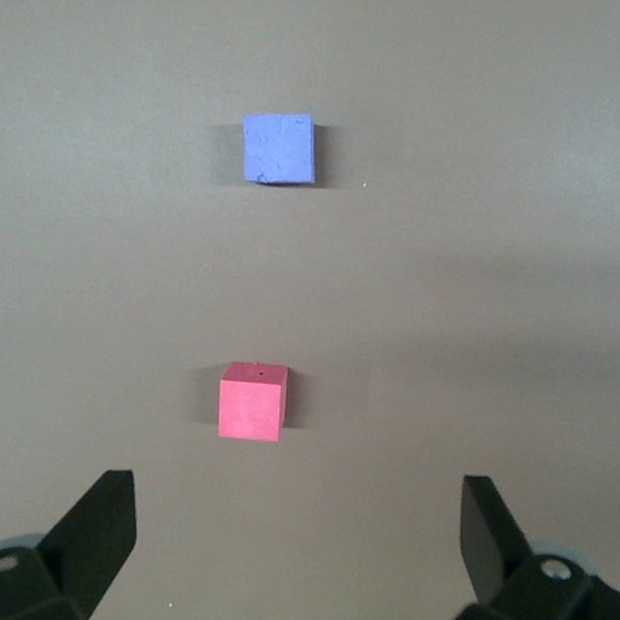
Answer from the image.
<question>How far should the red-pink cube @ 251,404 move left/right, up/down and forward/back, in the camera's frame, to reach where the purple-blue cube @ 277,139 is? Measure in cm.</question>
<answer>3.0 to the right; 24.6 up; 4.4 back</answer>
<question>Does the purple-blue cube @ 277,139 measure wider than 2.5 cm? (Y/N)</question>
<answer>Y</answer>
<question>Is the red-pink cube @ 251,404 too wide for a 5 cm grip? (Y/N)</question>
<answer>Y</answer>
